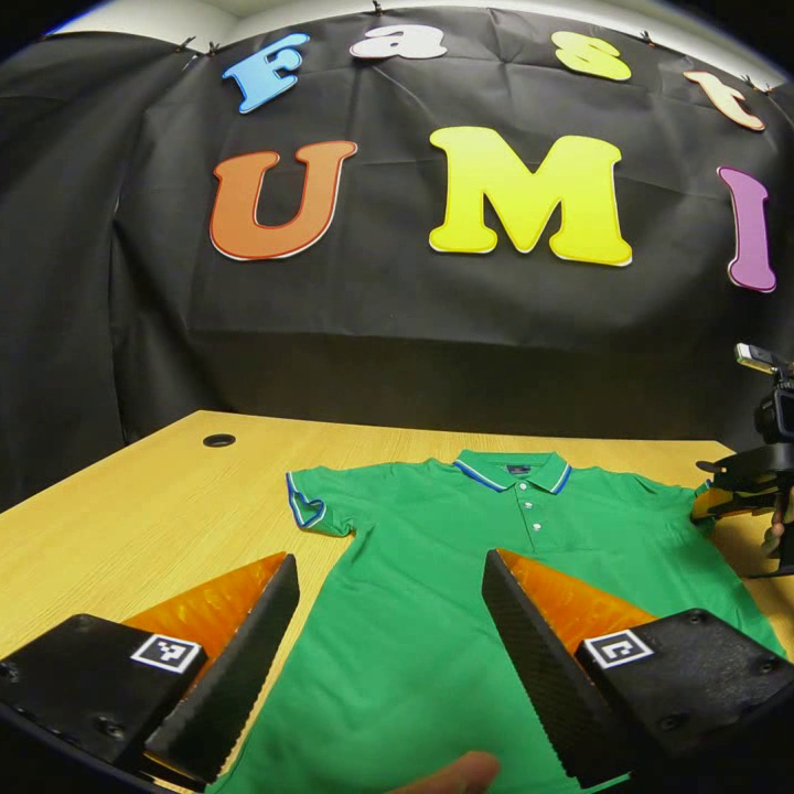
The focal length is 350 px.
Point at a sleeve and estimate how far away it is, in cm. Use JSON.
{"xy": [336, 500], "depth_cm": 35.3}
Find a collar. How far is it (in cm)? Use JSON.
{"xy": [483, 464], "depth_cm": 44.5}
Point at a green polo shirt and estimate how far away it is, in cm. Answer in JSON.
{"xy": [533, 508], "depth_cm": 35.3}
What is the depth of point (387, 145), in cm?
46.9
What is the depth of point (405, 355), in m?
0.56
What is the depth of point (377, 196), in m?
0.50
